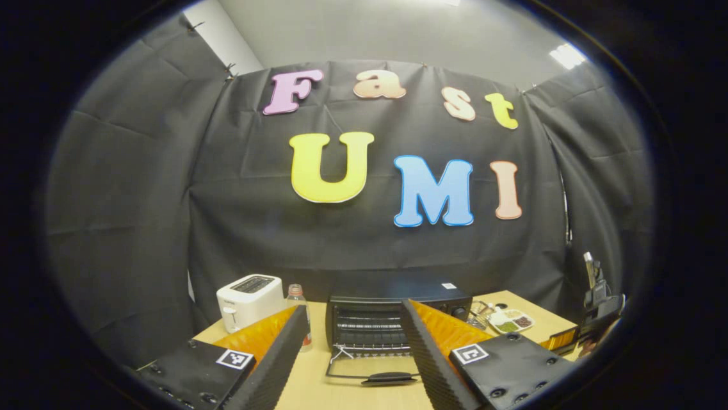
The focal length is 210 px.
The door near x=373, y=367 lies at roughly 34.8 cm from the camera.
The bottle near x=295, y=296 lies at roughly 40.9 cm from the camera.
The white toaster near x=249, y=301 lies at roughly 39.5 cm from the camera.
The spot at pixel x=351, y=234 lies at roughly 78.2 cm from the camera.
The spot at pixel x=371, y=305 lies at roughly 40.6 cm from the camera.
